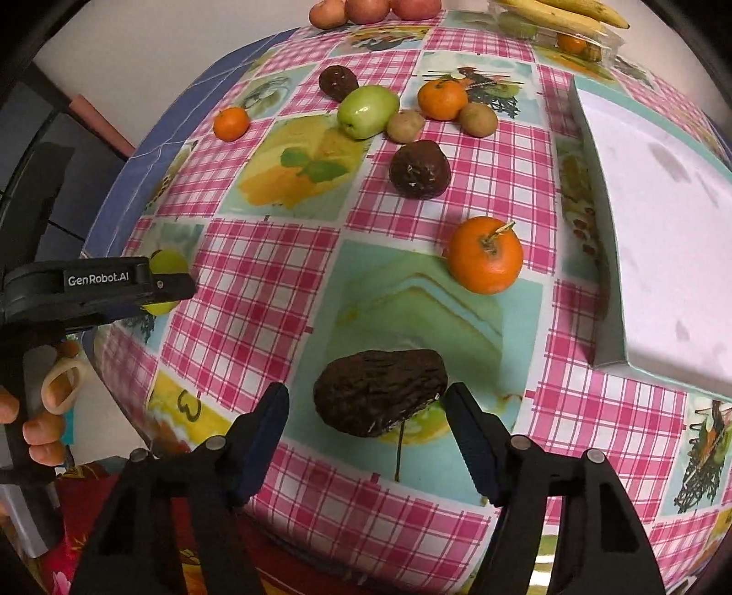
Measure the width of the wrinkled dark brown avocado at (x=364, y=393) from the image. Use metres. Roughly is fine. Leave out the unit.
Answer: 0.03
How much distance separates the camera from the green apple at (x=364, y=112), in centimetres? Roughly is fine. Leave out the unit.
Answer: 15
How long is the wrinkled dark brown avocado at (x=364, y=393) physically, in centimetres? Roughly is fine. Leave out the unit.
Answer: 6
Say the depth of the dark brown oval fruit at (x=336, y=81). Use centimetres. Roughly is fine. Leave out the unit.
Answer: 18
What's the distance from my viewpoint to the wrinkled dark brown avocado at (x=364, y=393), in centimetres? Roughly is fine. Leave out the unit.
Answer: 10
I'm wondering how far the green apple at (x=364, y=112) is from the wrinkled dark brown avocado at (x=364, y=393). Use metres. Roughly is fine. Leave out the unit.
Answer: 0.17
